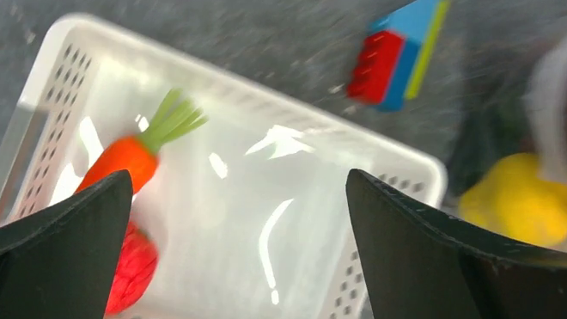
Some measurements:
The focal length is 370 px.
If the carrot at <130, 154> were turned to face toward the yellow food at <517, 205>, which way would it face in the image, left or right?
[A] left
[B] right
B
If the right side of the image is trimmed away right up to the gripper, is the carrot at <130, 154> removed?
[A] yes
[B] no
B
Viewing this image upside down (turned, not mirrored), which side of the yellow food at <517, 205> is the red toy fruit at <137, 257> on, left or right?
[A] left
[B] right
B
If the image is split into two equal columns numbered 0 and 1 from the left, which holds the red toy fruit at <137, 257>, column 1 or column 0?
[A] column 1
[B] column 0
B
